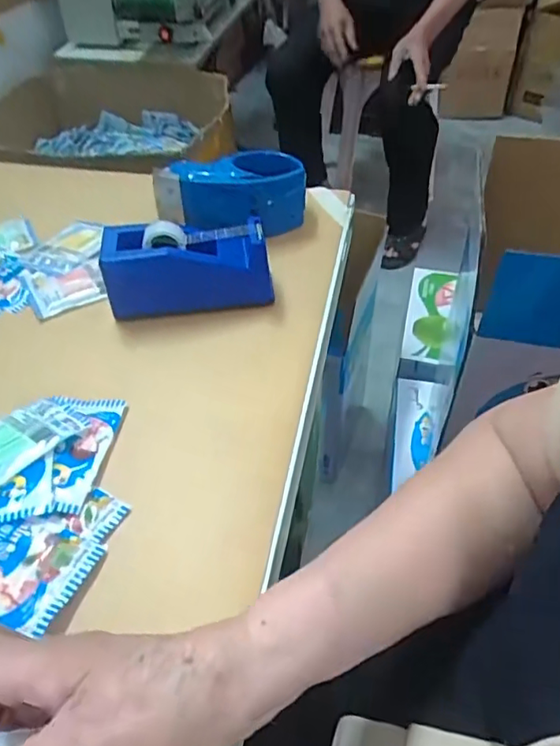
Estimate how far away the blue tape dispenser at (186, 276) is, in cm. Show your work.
Edges: (101, 274), (268, 256)
Physical size ≈ 15.4 cm
Apparent size = √((268 - 101)² + (274 - 256)²) = 168 px
Focal length ≈ 570 px
Depth = focal length · physical size / apparent size = 570 · 15.4 / 168 = 52.2 cm
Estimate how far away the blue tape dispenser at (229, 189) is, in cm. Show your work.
Edges: (154, 193), (305, 193)
Physical size ≈ 16.3 cm
Apparent size = 305 - 154 = 151 px
Depth = focal length · physical size / apparent size = 570 · 16.3 / 151 = 61.5 cm
